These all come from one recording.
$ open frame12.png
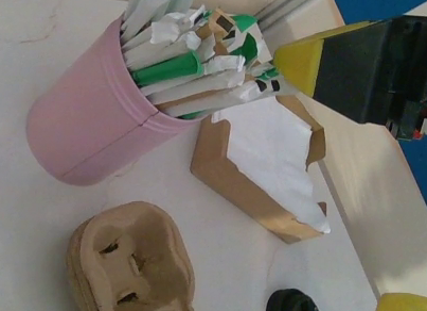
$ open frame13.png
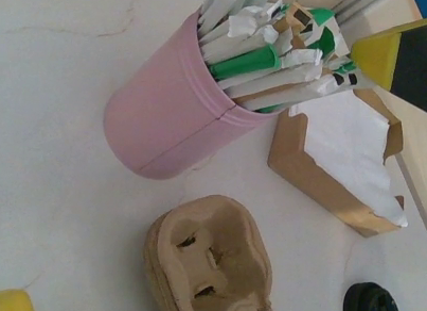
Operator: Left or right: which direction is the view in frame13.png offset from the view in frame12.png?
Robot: left
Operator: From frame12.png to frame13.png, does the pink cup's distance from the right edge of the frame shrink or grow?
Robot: shrink
